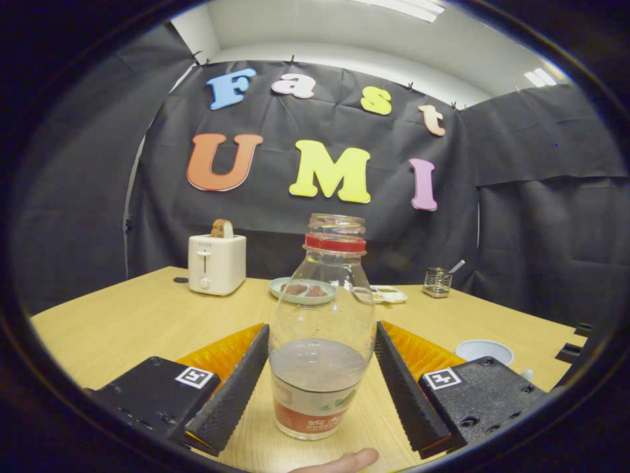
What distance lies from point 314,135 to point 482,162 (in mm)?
967

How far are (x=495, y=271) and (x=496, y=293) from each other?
0.14 m

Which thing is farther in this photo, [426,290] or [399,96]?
[399,96]

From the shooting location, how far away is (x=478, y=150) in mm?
903

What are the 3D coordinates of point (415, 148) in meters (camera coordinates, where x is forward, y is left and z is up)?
(0.872, -0.470, 0.487)

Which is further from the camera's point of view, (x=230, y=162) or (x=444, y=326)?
(x=230, y=162)

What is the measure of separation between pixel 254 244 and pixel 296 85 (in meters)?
0.85

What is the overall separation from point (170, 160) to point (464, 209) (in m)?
1.40

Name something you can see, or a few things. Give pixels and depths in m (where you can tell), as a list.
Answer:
- white cup [484,350]
- small glass container [436,282]
- table [120,328]
- toaster [216,263]: 0.467 m
- plate [302,290]
- bottle [322,328]: 0.101 m

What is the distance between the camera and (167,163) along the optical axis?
679mm

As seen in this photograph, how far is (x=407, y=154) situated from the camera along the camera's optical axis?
0.86 metres

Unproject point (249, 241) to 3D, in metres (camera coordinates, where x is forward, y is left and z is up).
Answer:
(0.751, 0.238, -0.019)

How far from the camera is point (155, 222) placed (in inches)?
26.92

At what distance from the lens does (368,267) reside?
834 mm

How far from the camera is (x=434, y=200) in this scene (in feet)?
2.90

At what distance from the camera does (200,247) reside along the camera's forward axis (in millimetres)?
454

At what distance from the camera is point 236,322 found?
1.158 ft
